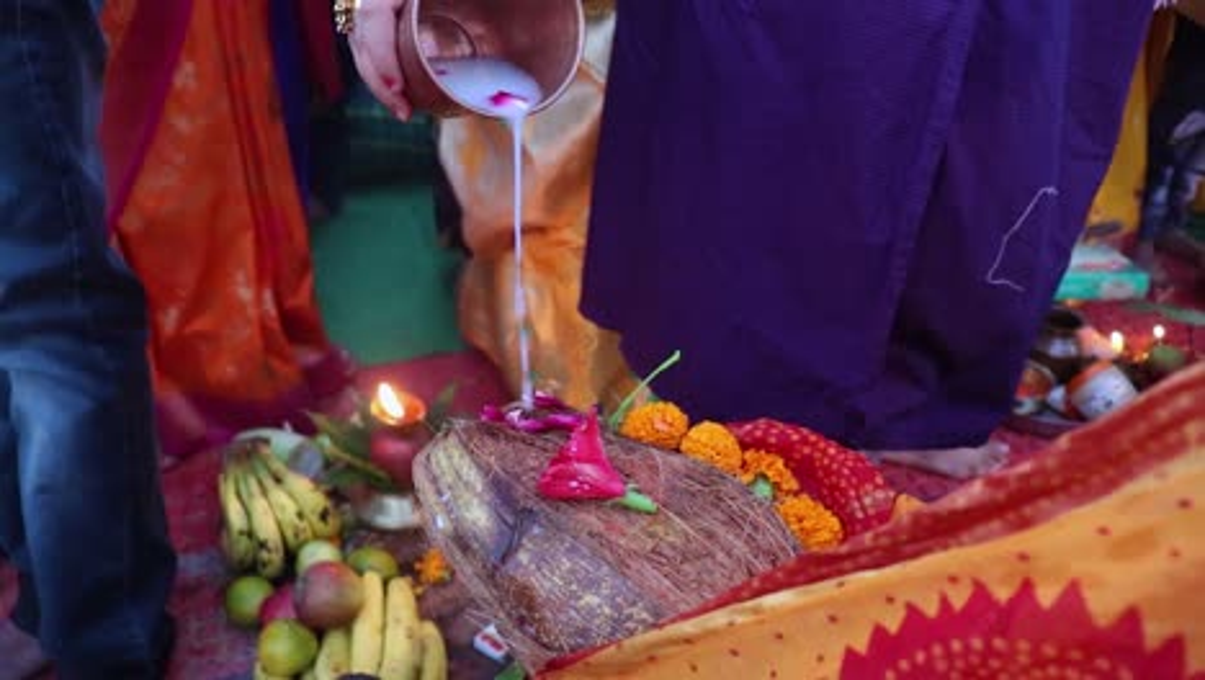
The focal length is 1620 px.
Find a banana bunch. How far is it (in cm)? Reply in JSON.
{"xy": [269, 511], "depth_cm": 151.3}
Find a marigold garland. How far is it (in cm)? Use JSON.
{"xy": [737, 464], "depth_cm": 121.3}
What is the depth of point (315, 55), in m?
1.97
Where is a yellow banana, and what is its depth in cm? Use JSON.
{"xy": [261, 526], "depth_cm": 150.0}
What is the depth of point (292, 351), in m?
1.78
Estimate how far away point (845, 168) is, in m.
1.38
